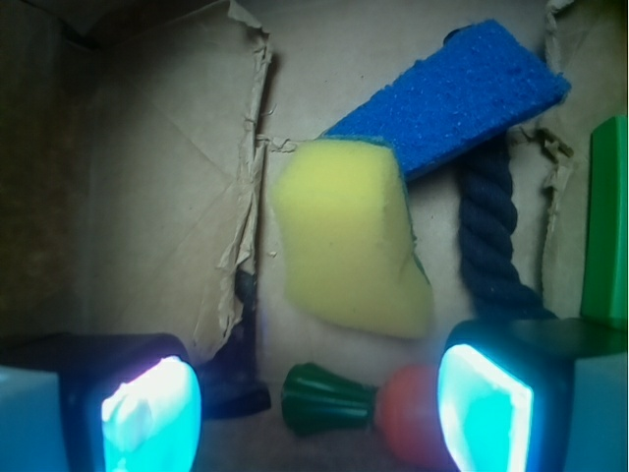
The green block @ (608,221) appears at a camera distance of 9 cm.
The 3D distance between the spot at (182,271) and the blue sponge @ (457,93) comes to 12 cm.
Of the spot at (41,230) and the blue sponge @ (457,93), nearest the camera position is the blue sponge @ (457,93).
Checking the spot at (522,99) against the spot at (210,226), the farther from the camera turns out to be the spot at (210,226).
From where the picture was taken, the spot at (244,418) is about 12 cm away.
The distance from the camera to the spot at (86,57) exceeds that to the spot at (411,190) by 3 cm.
